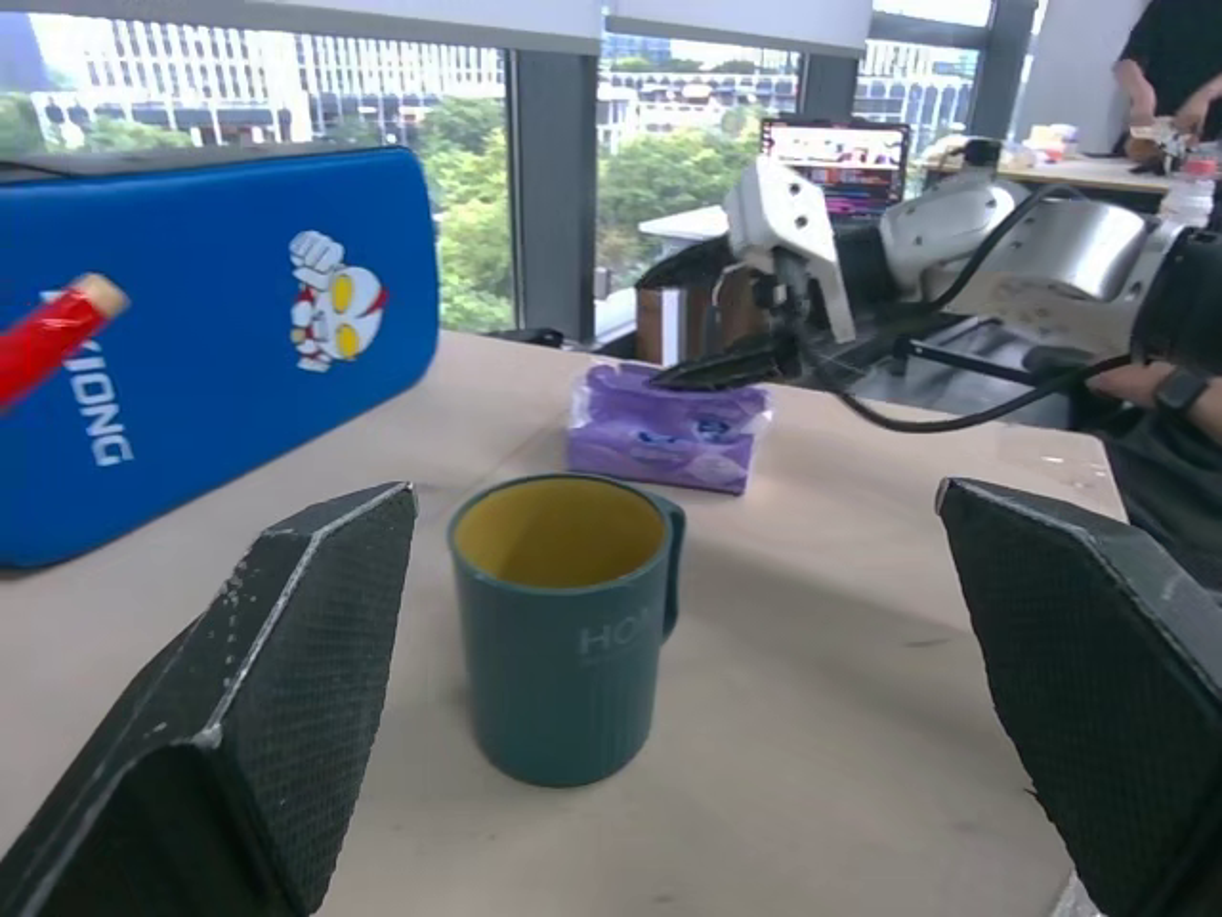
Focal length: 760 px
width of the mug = 7.1 cm.
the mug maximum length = 11.3 cm.
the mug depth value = 23.5 cm.
